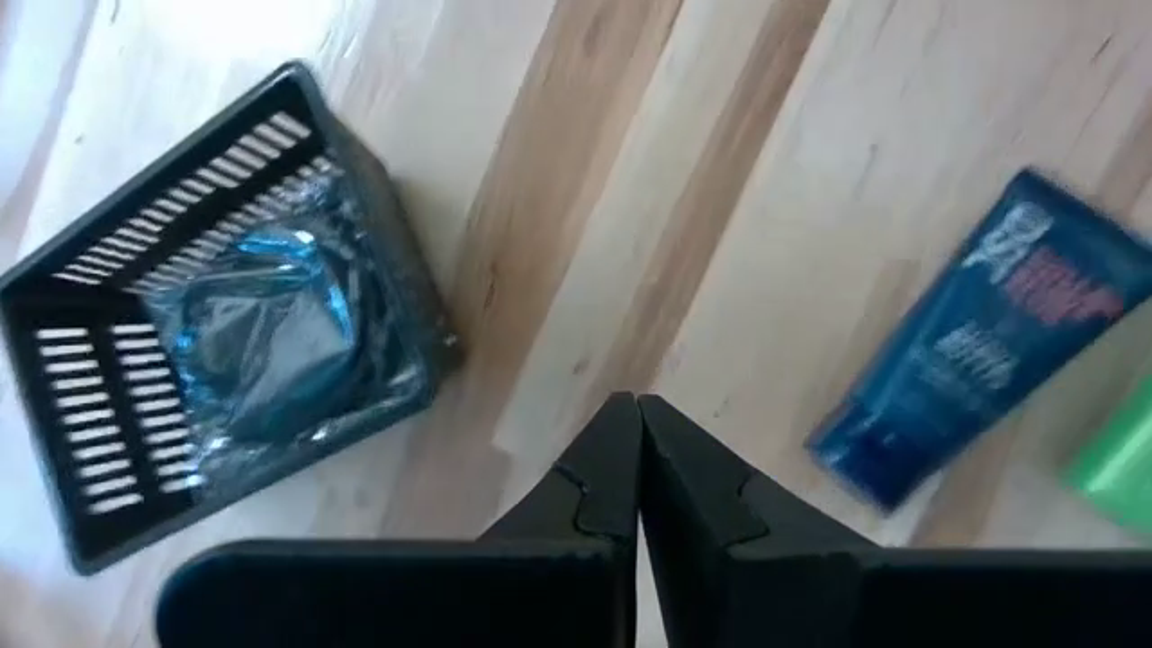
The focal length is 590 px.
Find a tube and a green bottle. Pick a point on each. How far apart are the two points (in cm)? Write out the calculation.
Tube: pixel (1046, 278), depth ≈ 15.7 cm
Green bottle: pixel (1109, 474), depth ≈ 14.3 cm
Difference in the image plane ≈ 5.0 cm
Depth difference = 15.7 - 14.3 = 1.4 cm
Distance = sqrt(difference in the image plane^2 + depth difference^2) = sqrt(5.0^2 + 1.4^2) = 5.2 cm
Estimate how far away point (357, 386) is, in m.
0.210
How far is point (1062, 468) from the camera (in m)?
0.164
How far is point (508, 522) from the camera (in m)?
0.062
